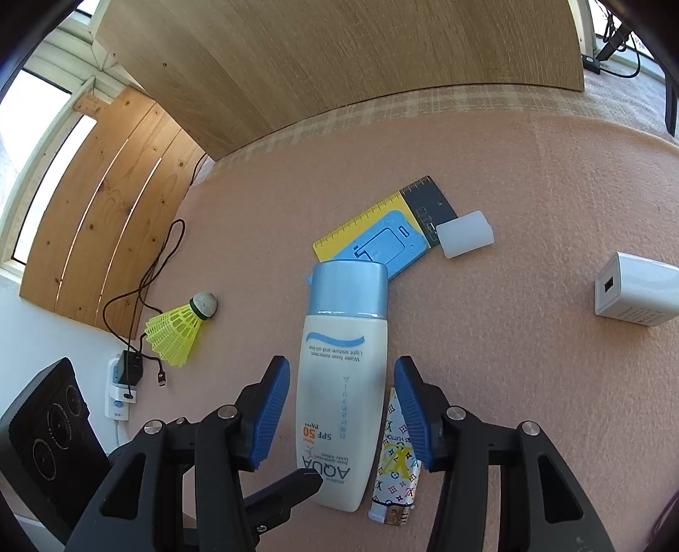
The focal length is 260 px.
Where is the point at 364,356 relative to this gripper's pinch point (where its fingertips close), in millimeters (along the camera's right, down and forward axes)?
(10, -7, -8)

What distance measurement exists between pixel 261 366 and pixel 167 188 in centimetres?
44.1

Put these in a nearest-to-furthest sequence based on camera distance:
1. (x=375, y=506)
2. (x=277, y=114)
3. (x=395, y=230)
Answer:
(x=375, y=506)
(x=395, y=230)
(x=277, y=114)

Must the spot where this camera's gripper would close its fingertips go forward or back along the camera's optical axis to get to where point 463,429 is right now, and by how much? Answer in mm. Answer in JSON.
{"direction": "back", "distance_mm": 63}

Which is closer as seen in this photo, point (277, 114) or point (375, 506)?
point (375, 506)

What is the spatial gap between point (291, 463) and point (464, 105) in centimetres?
31.1

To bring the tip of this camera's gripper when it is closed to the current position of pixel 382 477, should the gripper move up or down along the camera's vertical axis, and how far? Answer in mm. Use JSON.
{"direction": "down", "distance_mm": 59}

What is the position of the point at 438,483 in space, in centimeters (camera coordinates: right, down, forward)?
(5.1, 9.9, 10.4)

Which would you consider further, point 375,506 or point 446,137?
point 446,137

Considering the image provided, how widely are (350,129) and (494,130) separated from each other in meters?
0.140

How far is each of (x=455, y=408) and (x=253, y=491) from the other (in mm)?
183

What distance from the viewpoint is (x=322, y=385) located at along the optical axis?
0.124m

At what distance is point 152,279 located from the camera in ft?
1.263

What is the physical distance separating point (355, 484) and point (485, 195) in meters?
0.183

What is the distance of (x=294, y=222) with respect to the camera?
0.716 feet

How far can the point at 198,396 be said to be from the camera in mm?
225

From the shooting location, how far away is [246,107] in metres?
0.273

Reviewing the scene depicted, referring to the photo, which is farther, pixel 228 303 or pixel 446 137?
pixel 228 303

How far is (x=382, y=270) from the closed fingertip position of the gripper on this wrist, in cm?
5.4

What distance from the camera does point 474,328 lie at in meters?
0.122

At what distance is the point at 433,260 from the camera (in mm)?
144

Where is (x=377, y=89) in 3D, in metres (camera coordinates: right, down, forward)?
(0.039, -0.214, 0.210)

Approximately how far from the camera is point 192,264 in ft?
1.011

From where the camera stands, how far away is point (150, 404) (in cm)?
29.2

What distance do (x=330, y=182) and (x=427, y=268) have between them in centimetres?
12.0

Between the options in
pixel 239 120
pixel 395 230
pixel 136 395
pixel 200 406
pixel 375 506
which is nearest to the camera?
pixel 375 506

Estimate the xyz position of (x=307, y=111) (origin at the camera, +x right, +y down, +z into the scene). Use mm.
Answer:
(-41, -225, 263)
